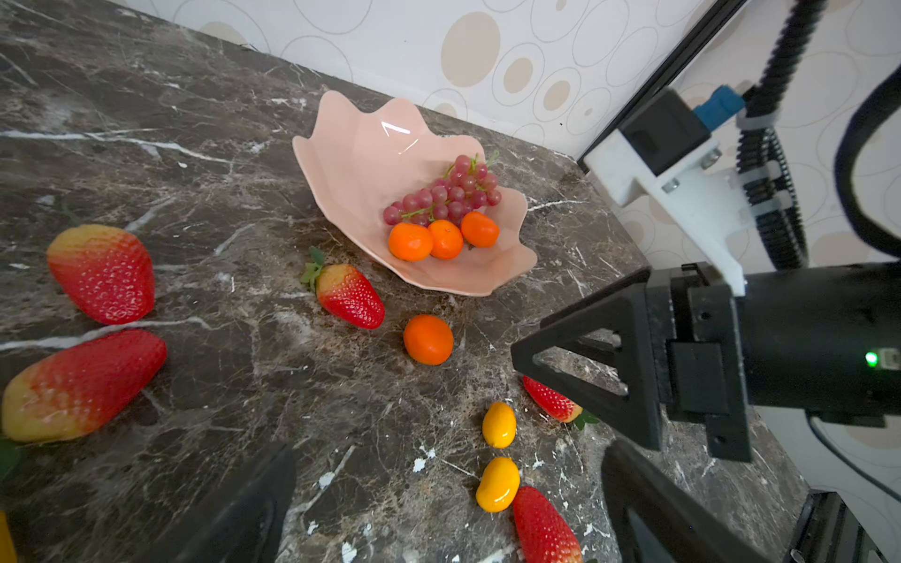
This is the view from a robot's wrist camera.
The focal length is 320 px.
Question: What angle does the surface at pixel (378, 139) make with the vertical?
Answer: Approx. 49°

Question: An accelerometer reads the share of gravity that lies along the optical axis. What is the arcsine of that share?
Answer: Approx. 43°

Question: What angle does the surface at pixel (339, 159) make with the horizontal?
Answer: Approx. 42°

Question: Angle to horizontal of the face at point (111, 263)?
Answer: Approx. 17°

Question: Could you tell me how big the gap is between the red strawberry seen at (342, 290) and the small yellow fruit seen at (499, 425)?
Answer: Approx. 0.112 m

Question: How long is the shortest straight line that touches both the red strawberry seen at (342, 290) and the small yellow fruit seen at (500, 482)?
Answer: Approx. 0.131 m

